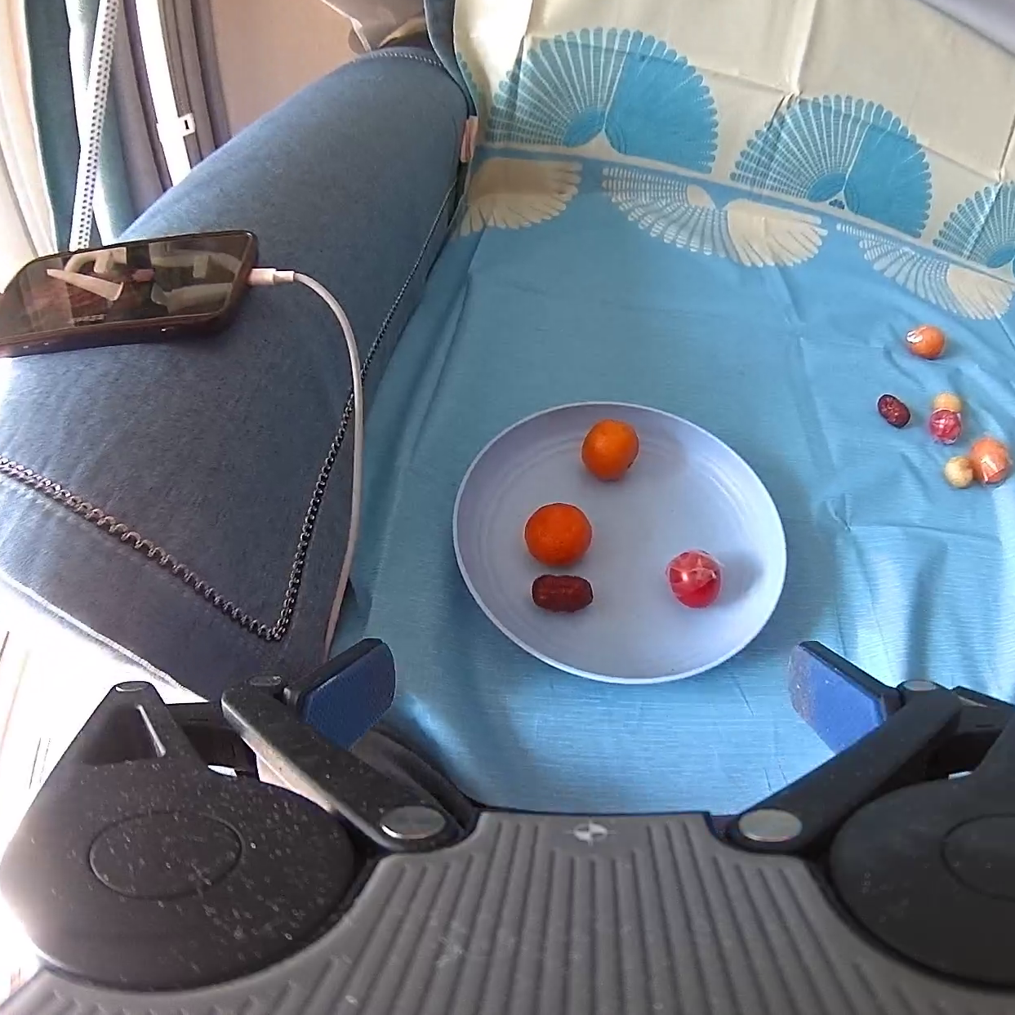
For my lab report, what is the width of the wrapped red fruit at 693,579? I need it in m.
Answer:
0.031 m
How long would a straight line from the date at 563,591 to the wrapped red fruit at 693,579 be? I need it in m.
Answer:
0.075 m
